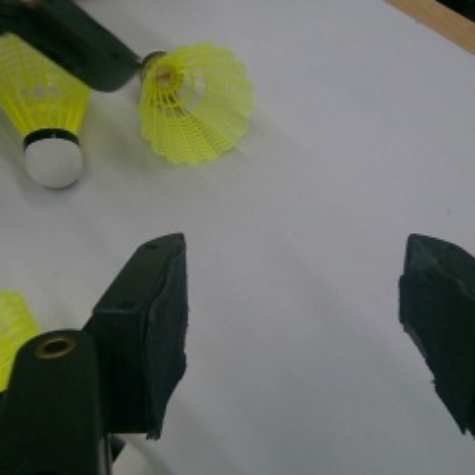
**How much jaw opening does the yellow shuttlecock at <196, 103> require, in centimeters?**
Around 6.1cm across.

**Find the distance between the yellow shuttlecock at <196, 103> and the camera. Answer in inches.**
I'd estimate 9.1in.

